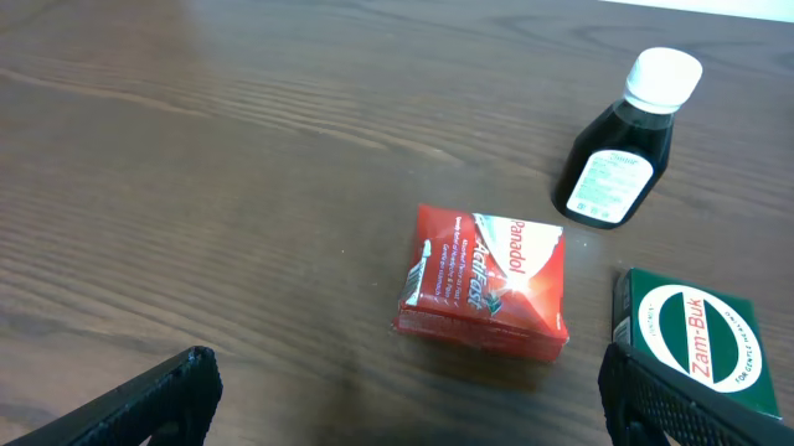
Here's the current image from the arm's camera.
Judging by the image, how wide do you think the red Panadol box seen at (486,286) is, in centimeters? A rough figure will do.
Answer:
8 cm
the white cap broader than 7 cm
Answer:
no
Give me the direct distance from the green Zam-Buk box seen at (701,341) to the red Panadol box seen at (486,286). Use centimeters. A rough figure will do.
Answer:
11 cm
